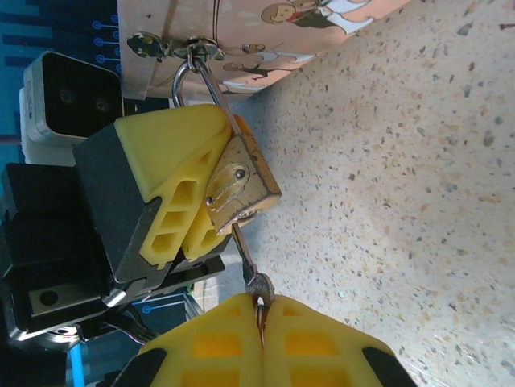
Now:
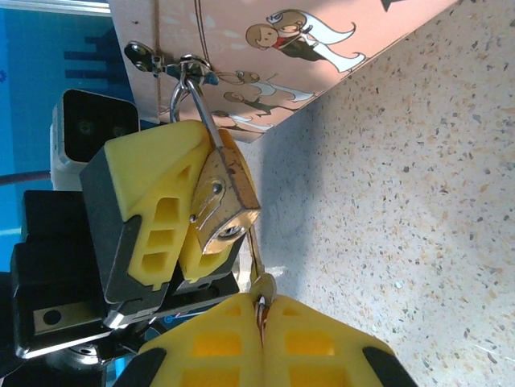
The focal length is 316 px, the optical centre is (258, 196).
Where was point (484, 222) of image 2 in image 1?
[422, 243]
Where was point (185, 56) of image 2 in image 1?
moved
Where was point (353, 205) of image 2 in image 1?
[302, 207]
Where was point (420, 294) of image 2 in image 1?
[361, 306]
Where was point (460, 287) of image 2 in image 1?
[398, 305]
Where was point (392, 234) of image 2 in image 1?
[337, 242]
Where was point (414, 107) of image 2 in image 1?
[362, 111]
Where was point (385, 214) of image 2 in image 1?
[330, 220]
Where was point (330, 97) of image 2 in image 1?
[281, 90]
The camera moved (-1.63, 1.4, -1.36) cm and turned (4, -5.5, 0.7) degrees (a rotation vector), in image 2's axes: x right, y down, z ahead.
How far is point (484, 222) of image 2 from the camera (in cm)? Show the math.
In image 1: (422, 243)
Lens distortion: small
Without the rotation = (422, 243) rotated by (-4, 5.5, -0.7) degrees = (466, 267)
Disparity in y = 267 − 222 = 45 px
Pixels from centre = 267 − 196 = 71 px
Depth = (focal length × move down − pixels from centre × move ahead) / disparity = (316 × 1.4 − 71 × (-1.36)) / 45 = (442.4 − (-96.56)) / 45 = 538.96 / 45 = 12.0 cm
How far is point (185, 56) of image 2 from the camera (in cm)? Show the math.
In image 1: it moved, so can't triangulate
Estimated depth ≈ 12.1 cm
